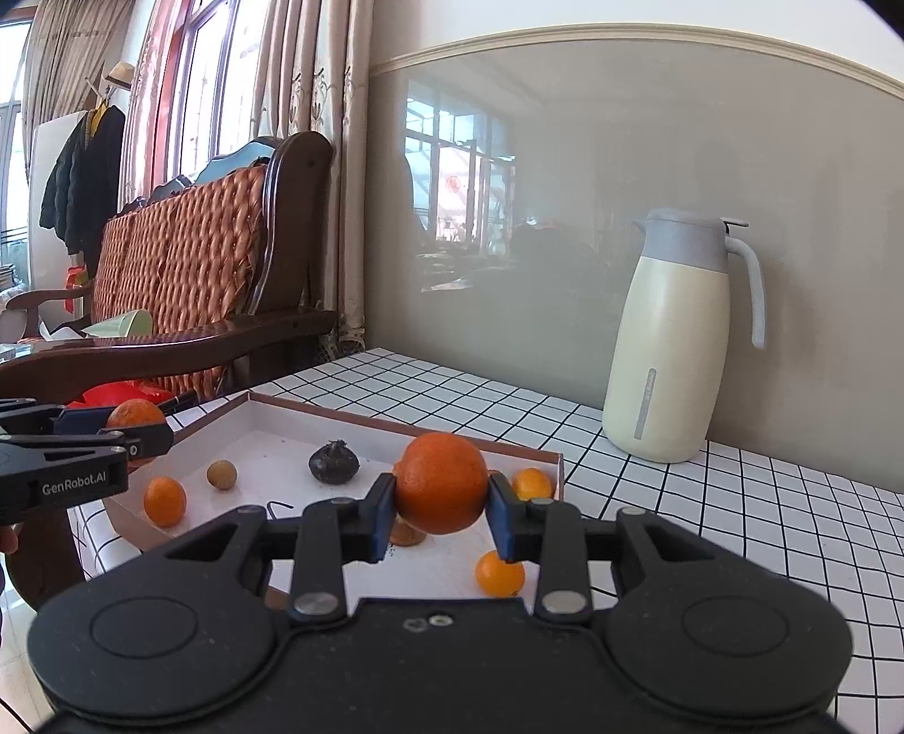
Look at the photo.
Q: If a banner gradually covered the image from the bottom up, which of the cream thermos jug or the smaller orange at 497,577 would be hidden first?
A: the smaller orange
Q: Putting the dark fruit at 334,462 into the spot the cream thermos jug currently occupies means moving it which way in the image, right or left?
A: right
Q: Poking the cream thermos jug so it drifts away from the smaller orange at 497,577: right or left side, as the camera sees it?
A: left
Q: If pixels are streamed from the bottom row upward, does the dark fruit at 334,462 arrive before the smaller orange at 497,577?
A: no
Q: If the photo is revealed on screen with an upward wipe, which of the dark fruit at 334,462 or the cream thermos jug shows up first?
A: the dark fruit
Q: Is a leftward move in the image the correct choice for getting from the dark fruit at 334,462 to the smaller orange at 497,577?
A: no
